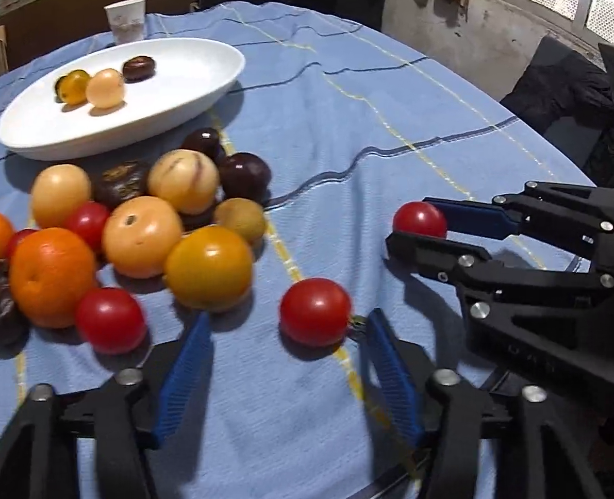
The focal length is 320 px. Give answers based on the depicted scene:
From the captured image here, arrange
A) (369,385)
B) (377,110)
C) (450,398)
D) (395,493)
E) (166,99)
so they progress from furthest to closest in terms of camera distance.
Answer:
(377,110) > (166,99) > (369,385) > (395,493) > (450,398)

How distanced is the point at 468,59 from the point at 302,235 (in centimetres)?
156.4

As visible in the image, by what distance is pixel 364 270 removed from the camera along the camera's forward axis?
0.536 ft

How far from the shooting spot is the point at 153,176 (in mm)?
153

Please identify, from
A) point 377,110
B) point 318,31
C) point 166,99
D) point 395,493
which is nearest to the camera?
point 395,493

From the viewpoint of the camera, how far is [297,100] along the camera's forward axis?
0.276 metres

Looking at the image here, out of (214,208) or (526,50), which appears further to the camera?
(526,50)

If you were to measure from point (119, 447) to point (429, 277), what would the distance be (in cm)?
13.2

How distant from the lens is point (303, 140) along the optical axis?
0.763ft

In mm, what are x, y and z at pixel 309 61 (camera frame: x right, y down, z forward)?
(5, -219, 324)

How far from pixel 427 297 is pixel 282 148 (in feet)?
0.482

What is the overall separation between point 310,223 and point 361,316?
62mm

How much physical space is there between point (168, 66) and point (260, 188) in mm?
255

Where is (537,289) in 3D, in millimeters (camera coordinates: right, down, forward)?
(84, 15, 93)

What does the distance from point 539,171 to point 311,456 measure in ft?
1.094

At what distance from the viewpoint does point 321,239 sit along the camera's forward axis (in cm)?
17.4

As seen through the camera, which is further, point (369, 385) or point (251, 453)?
point (369, 385)

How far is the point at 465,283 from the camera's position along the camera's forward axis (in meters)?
0.113

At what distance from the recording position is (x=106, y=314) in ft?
0.345

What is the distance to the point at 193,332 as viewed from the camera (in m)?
0.099

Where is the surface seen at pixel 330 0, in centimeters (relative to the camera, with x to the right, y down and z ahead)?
(13.9, -121.0, 119.5)

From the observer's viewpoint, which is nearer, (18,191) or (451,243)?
(451,243)

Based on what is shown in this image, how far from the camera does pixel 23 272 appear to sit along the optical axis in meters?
0.096
